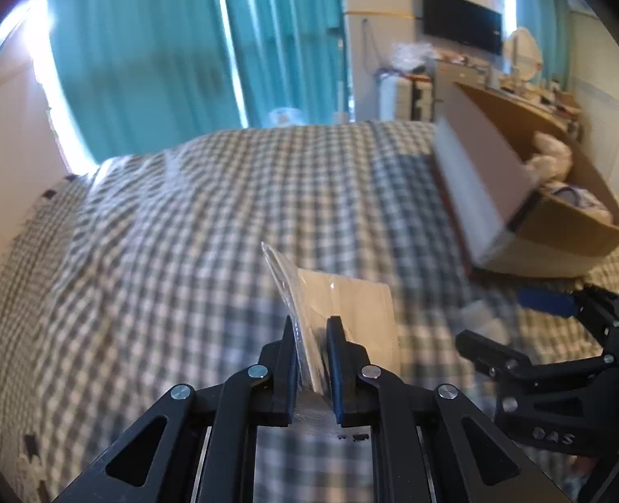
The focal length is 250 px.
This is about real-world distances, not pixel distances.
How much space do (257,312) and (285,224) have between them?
101mm

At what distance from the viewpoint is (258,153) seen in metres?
0.340

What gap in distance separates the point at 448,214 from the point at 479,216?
6.0 centimetres

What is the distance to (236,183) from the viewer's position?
0.966 ft

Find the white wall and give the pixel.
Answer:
(387, 36)

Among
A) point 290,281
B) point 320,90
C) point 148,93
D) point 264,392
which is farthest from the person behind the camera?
point 320,90

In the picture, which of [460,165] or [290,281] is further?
[460,165]

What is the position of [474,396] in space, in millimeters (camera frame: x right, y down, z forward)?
(117, 101, 127)

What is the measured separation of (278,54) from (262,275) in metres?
2.035

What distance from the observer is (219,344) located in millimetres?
160

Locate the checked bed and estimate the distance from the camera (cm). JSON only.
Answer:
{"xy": [191, 230], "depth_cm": 22.9}

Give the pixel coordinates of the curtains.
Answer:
[159,69]

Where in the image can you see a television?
(462, 22)

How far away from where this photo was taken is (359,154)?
303mm

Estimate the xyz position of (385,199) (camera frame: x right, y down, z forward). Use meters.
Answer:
(0.077, -0.053, 0.242)

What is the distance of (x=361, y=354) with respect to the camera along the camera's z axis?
8.2 centimetres

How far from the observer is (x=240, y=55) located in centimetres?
145.2

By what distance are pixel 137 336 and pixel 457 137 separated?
13.13 inches

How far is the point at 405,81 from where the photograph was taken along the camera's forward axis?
120.7 cm

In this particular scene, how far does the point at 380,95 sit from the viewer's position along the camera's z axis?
61.43 inches

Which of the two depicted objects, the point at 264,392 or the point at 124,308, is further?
the point at 124,308
